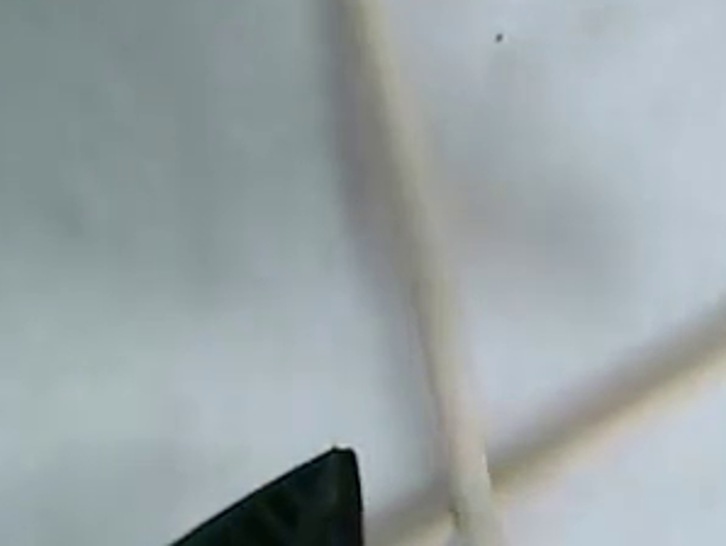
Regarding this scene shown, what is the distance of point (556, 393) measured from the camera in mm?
153

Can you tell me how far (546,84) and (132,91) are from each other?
5.4cm

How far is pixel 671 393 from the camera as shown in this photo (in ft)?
0.503

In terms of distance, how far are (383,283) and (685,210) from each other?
1.68 inches

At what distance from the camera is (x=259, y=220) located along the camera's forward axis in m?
0.150

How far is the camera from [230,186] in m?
0.150

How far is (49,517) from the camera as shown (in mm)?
157

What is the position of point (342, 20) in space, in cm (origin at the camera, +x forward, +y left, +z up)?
(14.6, 0.3, 3.3)

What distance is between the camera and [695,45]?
14.6cm

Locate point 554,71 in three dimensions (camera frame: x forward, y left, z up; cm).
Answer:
(14.7, -2.5, 2.7)

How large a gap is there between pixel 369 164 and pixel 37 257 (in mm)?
46

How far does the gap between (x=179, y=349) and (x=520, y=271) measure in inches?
1.90

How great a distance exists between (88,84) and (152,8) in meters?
0.013

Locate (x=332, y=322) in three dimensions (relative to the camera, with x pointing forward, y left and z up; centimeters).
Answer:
(15.2, 0.4, -0.7)

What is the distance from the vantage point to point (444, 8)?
0.146 metres

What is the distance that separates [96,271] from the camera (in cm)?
15.1

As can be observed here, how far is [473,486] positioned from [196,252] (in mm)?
51

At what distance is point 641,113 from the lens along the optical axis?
0.484 feet
